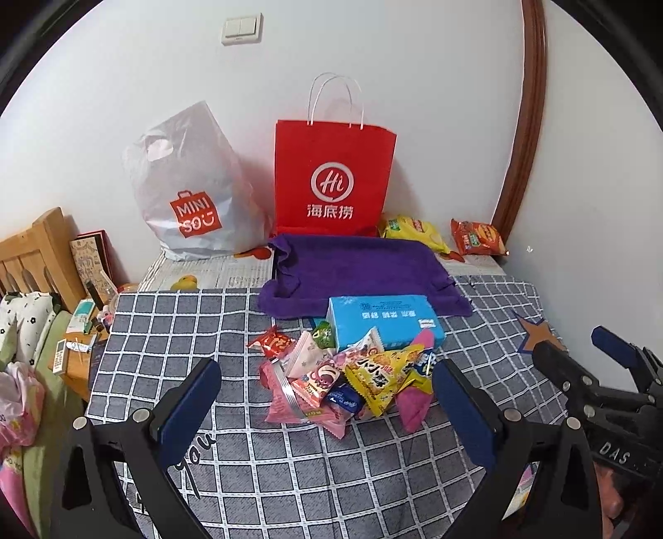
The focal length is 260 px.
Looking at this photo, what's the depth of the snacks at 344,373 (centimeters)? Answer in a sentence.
Measured from the camera, the snacks at 344,373 is 25.8 cm away.

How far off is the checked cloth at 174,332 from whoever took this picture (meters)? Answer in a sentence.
From where the picture was taken, the checked cloth at 174,332 is about 0.347 m away.

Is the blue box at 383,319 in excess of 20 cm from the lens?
yes

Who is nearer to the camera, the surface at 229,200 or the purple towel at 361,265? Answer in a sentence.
Between the surface at 229,200 and the purple towel at 361,265, the one more in the foreground is the surface at 229,200.

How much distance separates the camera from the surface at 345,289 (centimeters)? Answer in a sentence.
The z-distance from the camera to the surface at 345,289 is 45.7 cm.

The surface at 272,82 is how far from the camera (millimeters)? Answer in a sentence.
Looking through the camera, the surface at 272,82 is about 399 mm away.

